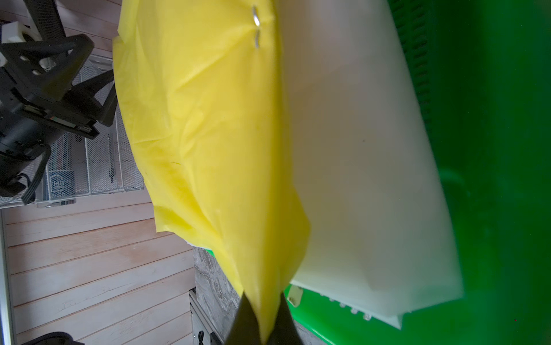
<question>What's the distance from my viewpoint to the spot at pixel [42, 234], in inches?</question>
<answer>About 20.2 in.</answer>
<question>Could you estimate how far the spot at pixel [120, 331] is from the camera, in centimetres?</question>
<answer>About 60.3 cm.</answer>
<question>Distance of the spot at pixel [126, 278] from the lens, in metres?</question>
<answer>About 0.611 m.</answer>
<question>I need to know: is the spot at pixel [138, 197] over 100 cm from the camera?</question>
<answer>No.</answer>
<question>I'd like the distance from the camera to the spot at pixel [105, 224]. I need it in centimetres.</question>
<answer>About 58.5 cm.</answer>
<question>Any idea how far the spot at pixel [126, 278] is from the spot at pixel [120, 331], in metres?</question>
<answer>About 0.150 m.</answer>
